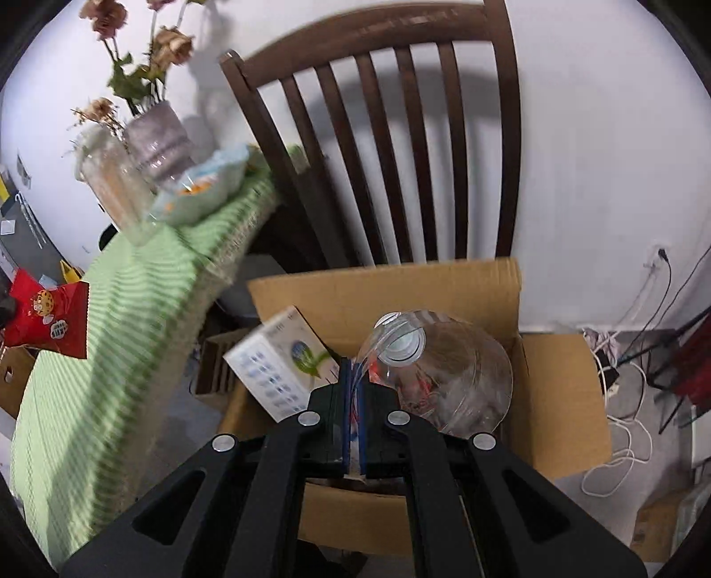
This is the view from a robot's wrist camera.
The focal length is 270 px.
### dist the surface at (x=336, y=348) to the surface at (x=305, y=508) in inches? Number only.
7.1

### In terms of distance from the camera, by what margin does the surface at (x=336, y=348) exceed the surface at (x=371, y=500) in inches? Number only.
5.3

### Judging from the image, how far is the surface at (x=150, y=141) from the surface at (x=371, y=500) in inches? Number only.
25.5

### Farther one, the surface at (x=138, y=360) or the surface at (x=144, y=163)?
surface at (x=144, y=163)

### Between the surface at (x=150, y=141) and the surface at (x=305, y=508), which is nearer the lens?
surface at (x=305, y=508)

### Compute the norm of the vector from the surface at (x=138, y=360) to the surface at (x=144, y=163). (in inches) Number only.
16.7

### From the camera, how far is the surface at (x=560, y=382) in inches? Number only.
7.6

